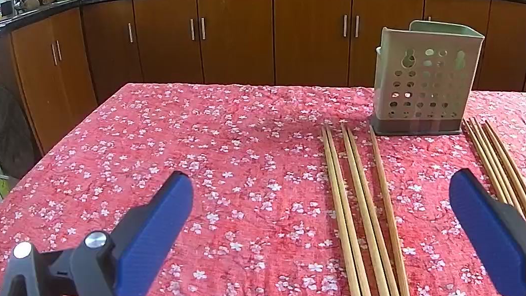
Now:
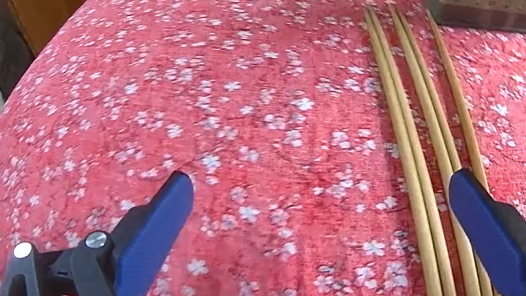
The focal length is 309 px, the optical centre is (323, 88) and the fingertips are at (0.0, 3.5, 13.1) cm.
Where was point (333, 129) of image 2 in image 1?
[293, 202]
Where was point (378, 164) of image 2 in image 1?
[321, 222]
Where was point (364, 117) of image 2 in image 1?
[314, 195]
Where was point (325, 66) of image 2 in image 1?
[291, 165]
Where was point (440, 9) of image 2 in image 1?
[379, 124]
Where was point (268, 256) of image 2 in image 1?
[247, 269]
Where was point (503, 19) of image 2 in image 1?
[429, 125]
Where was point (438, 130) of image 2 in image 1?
[364, 203]
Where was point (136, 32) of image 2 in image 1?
[154, 132]
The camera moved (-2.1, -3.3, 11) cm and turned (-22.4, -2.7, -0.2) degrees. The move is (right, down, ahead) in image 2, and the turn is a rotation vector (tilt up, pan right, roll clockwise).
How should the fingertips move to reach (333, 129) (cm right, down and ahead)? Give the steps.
Match in image 1: (293, 202)
Lens distortion: too large to triangulate
Depth ≈ 19.6 cm
Right of the camera = (x − centre x) × depth / focal length = (333 − 323) × 19.6 / 309 = 0.6 cm
Down from the camera = (y − centre y) × depth / focal length = (129 − 88) × 19.6 / 309 = 2.6 cm
Offset = (right, down, depth) − fingertips = (0.6, 2.6, 19.6) − (0.0, 3.5, 13.1) = (0.6, -0.9, 6.5) cm
Between the fingers? no
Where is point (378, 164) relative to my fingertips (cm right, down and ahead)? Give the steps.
Match in image 1: (321, 222)
Lens distortion: too large to triangulate
Depth ≈ 17.8 cm
Right of the camera ≈ 3.3 cm
Down from the camera ≈ 4.5 cm
Offset = (right, down, depth) − fingertips = (3.3, 4.5, 17.8) − (0.0, 3.5, 13.1) = (3.3, 1.0, 4.7) cm
Between the fingers? no
